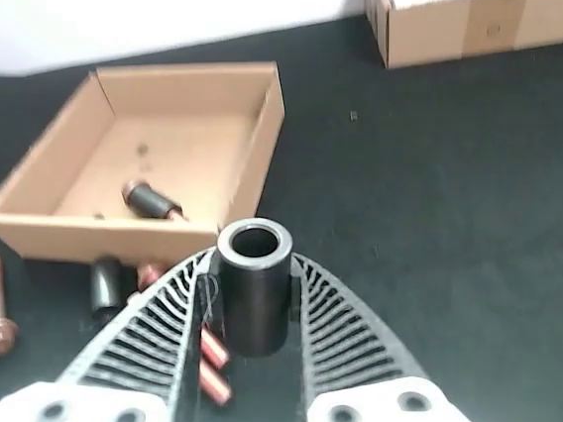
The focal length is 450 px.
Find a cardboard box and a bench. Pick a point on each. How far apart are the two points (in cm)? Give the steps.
Cardboard box: pixel (261, 147), depth ≈ 29.8 cm
Bench: pixel (467, 206), depth ≈ 26.4 cm
Offset in the image plane ≈ 12.6 cm
Depth offset = 29.8 − 26.4 = 3.4 cm
Straight-line distance = √(offset in the image plane² + depth offset²) = √(12.6² + 3.4²) = 13.1 cm
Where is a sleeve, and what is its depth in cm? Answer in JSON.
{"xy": [254, 299], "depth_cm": 11.5}
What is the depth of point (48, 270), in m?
0.291
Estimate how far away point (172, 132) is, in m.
0.362
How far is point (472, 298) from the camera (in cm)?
22.5
